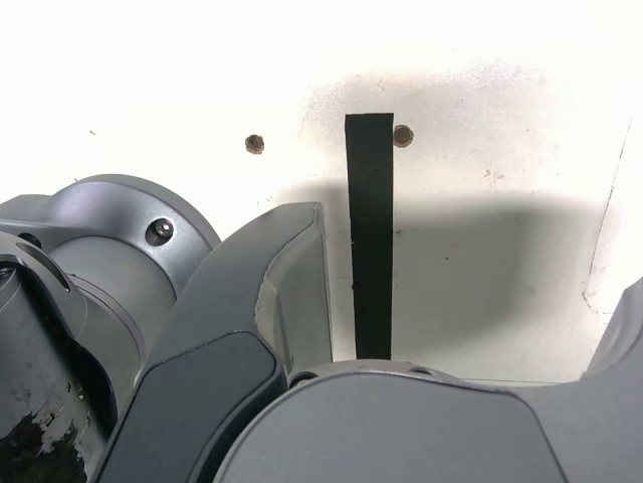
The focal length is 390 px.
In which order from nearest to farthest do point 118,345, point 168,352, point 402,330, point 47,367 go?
point 168,352 < point 47,367 < point 118,345 < point 402,330

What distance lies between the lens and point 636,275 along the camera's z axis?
182 millimetres

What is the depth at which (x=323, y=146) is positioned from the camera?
17.1cm

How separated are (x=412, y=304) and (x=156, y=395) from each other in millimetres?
159

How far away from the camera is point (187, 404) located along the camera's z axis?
0.213 feet

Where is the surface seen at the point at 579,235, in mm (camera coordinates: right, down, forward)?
(118, -3, 176)

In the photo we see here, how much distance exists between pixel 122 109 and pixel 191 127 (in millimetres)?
32

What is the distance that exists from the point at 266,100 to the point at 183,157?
0.160 ft

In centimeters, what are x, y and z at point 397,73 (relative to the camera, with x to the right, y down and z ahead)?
(3.1, -6.6, 15.4)

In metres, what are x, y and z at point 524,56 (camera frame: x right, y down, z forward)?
(0.077, -0.069, 0.146)

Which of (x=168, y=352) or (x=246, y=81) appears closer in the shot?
(x=168, y=352)

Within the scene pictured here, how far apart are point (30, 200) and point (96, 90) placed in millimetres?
70

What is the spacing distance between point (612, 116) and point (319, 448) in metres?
0.17

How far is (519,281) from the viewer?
0.19 m

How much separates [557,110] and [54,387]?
206mm

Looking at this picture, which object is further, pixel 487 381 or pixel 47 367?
pixel 487 381

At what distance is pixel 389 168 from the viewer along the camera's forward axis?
17.2cm

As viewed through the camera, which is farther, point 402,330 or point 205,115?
point 402,330

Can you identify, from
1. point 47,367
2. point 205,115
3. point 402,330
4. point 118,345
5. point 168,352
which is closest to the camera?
point 168,352

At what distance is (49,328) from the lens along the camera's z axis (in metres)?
0.13

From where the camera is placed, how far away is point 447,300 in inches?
7.92

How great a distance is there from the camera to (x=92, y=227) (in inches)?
7.05

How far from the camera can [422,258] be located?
7.54 inches
